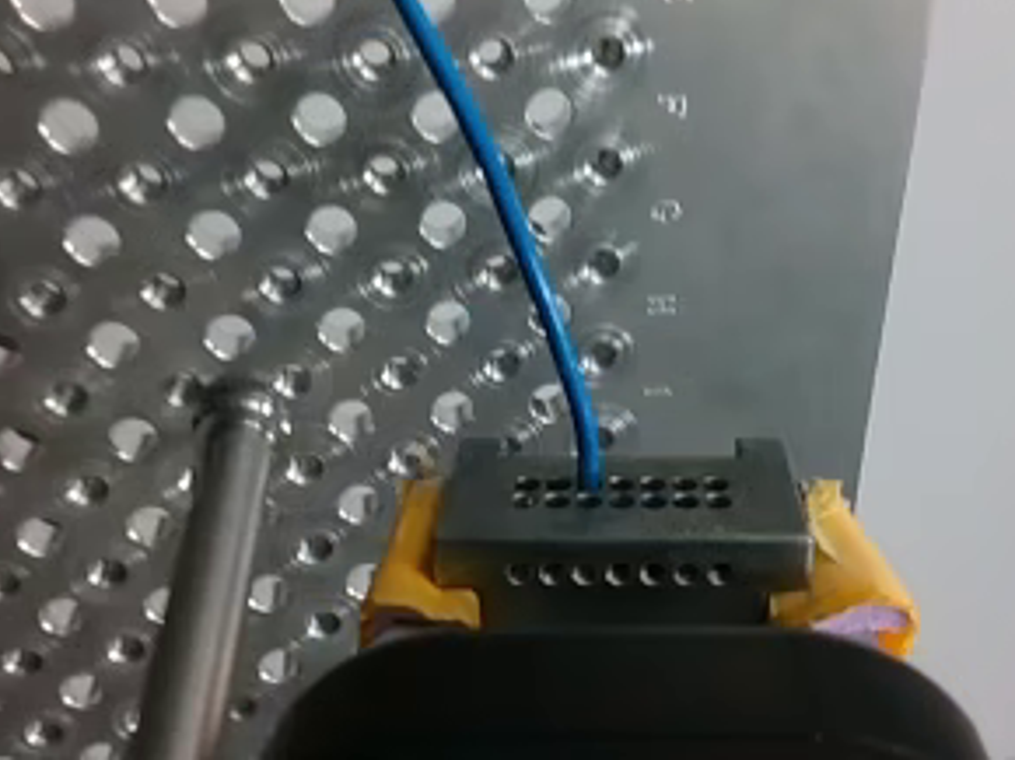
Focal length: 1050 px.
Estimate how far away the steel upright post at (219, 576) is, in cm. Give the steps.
Actual span ≈ 1.0 cm
Opposite edges: (177, 568), (246, 582)
Span in pixels = sqrt((246 - 177)^2 + (582 - 568)^2) = 70 px
Distance from the camera = focal length * actual span / span in pixels = 1050 * 1.0 / 70 = 15.0 cm
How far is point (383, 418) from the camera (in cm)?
21.0
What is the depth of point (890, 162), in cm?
20.8
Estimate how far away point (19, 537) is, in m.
0.205
